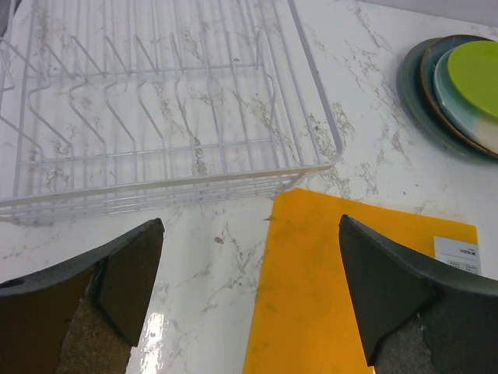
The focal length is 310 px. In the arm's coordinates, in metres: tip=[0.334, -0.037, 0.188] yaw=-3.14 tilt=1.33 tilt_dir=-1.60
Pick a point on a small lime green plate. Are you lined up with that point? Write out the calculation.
Small lime green plate: at (472, 62)
Spot straight below the gripper: (227, 281)
Offset right in the picture ~ 0.318 m
Offset up in the picture ~ 0.283 m
Picture right, in the arm's axes = (cos(yaw), sin(yaw)) = (cos(-3.14), sin(-3.14)) = (-1.000, -0.002)
Picture up, in the arm's axes = (-sin(yaw), cos(yaw)) = (0.002, -1.000)
Move = offset right * picture right + offset up * picture up = 0.318 * (-1.000, -0.002) + 0.283 * (0.002, -1.000) = (-0.317, -0.284) m
Target = tip + move = (0.334, -0.037) + (-0.317, -0.284) = (0.017, -0.321) m
Distance to move = sqrt((-0.317)**2 + (-0.284)**2) = 0.426 m
Lined up (within 0.02 m)? 0.426 >= 0.02, so no
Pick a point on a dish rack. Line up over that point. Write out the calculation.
Dish rack: at (148, 104)
Spot straight below the gripper: (227, 281)
Offset right in the picture ~ -0.105 m
Offset up in the picture ~ 0.204 m
Picture right, in the arm's axes = (cos(yaw), sin(yaw)) = (cos(-3.14), sin(-3.14)) = (-1.000, -0.002)
Picture up, in the arm's axes = (-sin(yaw), cos(yaw)) = (0.002, -1.000)
Move = offset right * picture right + offset up * picture up = -0.105 * (-1.000, -0.002) + 0.204 * (0.002, -1.000) = (0.105, -0.204) m
Target = tip + move = (0.334, -0.037) + (0.105, -0.204) = (0.439, -0.241) m
Distance to move = sqrt(0.105**2 + (-0.204)**2) = 0.229 m
Lined up already (within 0.02 m)? 0.229 >= 0.02, so no
